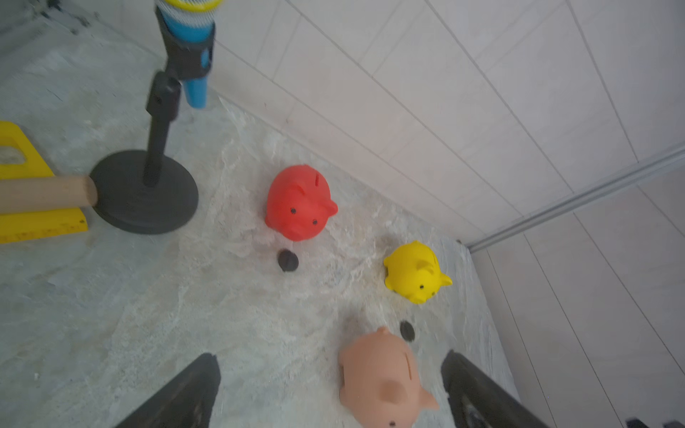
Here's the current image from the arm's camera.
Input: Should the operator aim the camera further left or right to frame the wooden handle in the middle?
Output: left
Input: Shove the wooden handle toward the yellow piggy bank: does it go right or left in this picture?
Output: right
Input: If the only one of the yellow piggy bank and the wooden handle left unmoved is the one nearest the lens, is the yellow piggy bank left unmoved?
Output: no
